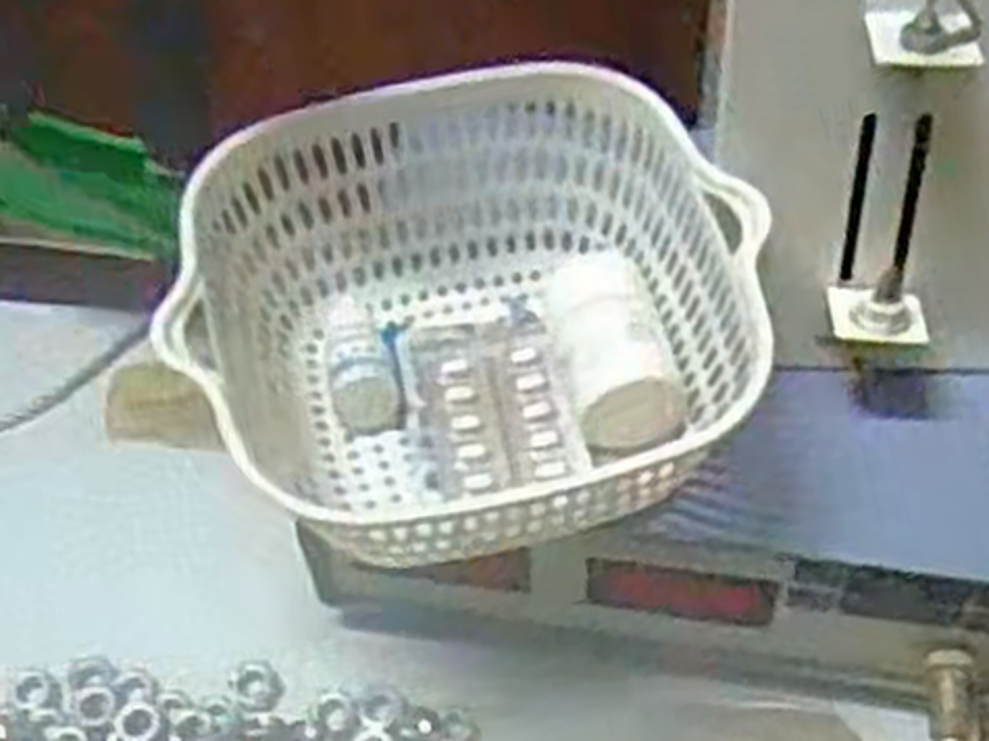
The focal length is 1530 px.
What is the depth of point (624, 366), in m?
0.478
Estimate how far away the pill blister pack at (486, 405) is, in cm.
51.6
